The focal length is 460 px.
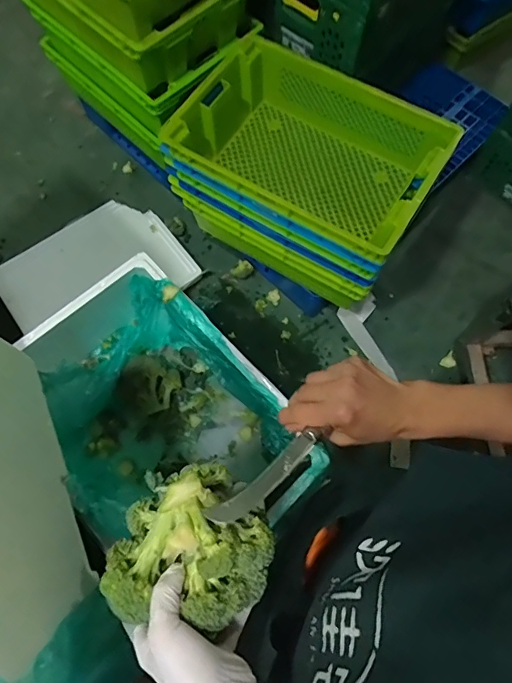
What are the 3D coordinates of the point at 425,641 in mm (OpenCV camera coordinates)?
(93, 165, 257)

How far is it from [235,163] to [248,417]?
2.163 ft

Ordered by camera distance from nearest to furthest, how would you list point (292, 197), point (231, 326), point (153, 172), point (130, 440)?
1. point (130, 440)
2. point (292, 197)
3. point (231, 326)
4. point (153, 172)

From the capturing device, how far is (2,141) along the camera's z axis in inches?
63.51

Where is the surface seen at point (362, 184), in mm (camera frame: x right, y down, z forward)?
(273, -402, 1178)

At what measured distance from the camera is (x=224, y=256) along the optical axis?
1446 mm

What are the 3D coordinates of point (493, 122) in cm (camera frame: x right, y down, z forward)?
(69.9, -64.4, 136.2)

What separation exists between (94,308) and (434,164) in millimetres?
811

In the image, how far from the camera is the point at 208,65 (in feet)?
3.665

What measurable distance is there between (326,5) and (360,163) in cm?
36.3

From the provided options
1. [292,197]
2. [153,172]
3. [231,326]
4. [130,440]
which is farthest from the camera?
[153,172]

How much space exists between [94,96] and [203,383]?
0.941 metres

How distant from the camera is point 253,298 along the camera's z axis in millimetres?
1406

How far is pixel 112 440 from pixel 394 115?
0.984 meters

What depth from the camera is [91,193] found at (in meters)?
1.524

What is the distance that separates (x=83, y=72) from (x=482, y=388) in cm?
138.8

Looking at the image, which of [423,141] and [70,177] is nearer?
[423,141]

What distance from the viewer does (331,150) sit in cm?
120.8

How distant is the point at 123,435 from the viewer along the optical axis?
3.373 feet

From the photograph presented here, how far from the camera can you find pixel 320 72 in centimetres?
108.4

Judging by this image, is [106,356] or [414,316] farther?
[414,316]

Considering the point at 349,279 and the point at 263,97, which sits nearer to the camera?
the point at 349,279

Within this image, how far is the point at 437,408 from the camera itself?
1.336 feet
